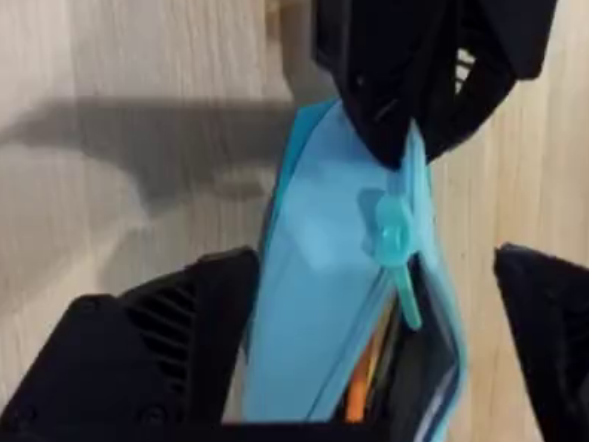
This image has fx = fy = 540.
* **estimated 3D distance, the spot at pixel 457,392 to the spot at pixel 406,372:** 0.035 m
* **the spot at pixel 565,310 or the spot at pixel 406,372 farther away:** The spot at pixel 406,372
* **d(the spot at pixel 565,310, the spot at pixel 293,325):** 0.150 m
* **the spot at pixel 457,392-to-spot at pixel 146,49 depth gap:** 0.041 m
